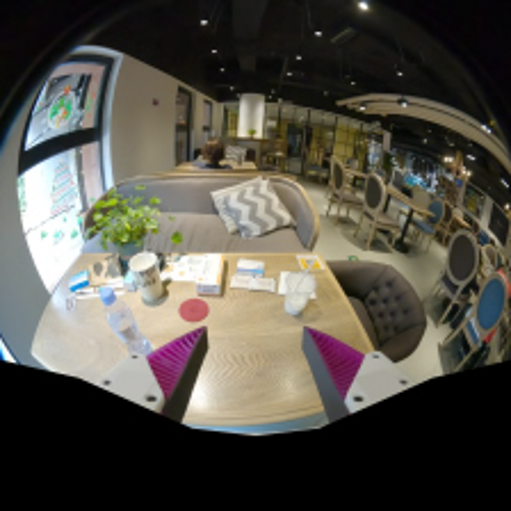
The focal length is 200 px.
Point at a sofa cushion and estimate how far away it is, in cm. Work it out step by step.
Position in the image: (256, 208)
Endpoints: (235, 219), (280, 202)
Span in the image = sqrt((280 - 235)^2 + (219 - 202)^2) = 48 px
Physical span: about 35.2 cm
Distance = focal length * physical span / span in the image = 200 * 35.2 / 48 = 146.7 cm
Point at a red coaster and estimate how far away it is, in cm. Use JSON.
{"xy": [195, 309], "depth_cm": 55.3}
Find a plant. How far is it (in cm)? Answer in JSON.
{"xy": [126, 222], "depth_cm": 55.8}
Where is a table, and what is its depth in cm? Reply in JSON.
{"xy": [252, 343], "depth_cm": 47.8}
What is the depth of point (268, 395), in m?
0.357
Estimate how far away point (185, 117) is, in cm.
343.4
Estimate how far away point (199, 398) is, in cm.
33.5
